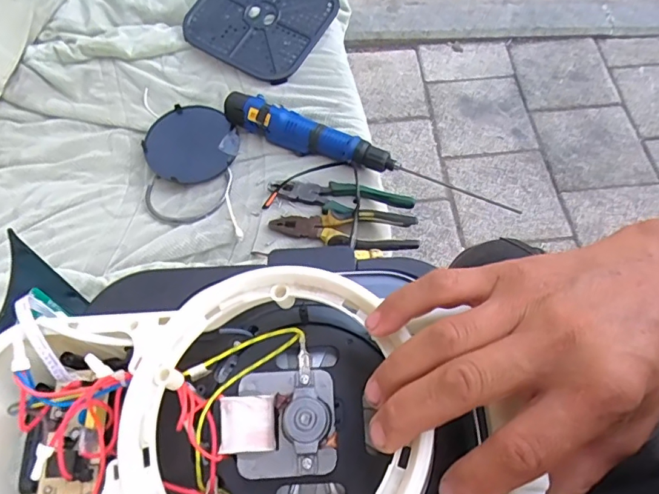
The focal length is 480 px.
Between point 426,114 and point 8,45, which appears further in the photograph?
point 426,114

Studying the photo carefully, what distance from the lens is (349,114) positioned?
716 millimetres

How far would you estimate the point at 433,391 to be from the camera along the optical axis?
211mm

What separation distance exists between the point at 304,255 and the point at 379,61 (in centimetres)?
95.5

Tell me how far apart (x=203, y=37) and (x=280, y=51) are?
12.9cm

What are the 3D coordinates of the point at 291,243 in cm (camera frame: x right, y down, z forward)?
(-5.1, -0.5, 63.7)

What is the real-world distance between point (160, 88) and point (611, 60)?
115.0 cm

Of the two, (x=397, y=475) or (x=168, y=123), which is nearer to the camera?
(x=397, y=475)

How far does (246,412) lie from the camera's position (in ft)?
0.942

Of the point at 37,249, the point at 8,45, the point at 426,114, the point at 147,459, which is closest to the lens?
the point at 147,459

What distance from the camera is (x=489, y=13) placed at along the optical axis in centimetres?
123.0

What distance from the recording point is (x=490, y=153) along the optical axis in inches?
44.76

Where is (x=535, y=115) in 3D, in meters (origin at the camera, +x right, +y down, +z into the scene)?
(0.510, -0.324, 1.177)

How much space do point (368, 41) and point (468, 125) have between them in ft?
1.115

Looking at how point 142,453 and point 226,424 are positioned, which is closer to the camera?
point 142,453

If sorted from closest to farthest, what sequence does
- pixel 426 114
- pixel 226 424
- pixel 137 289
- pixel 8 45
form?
pixel 226 424 → pixel 137 289 → pixel 8 45 → pixel 426 114

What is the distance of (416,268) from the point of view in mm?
415

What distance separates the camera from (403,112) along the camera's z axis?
3.882 ft

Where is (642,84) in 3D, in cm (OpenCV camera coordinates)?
(80.5, -41.8, 122.5)

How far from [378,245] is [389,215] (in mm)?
41

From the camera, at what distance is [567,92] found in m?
1.194

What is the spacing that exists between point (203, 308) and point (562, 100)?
118.7cm

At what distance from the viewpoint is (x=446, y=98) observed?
1191 mm
